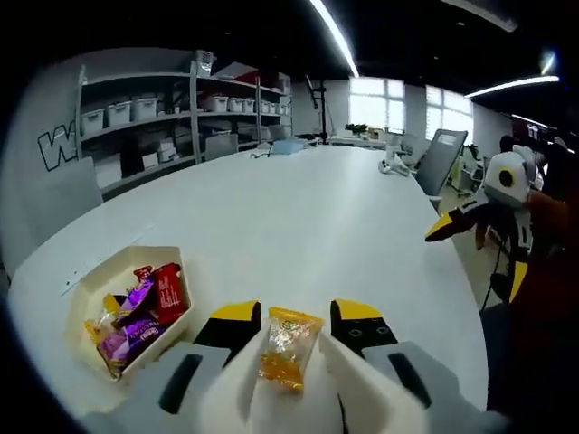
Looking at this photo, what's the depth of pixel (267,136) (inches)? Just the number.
131
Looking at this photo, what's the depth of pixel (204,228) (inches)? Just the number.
13
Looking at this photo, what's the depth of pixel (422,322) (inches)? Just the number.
5
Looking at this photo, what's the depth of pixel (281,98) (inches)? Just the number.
155
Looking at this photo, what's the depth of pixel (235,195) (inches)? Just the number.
19
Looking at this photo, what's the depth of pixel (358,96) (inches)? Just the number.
170
